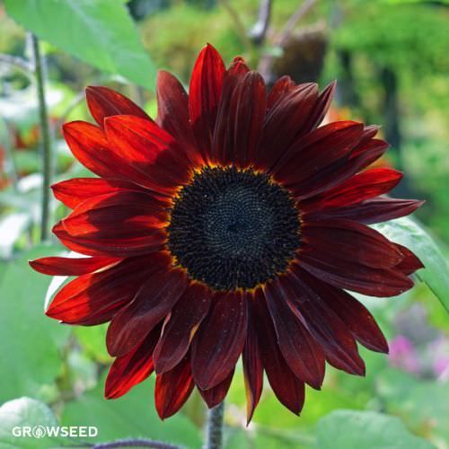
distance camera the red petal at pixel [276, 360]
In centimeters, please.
44.2
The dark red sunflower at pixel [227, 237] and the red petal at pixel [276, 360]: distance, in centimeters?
5.9
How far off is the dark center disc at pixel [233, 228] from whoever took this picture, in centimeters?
46.7
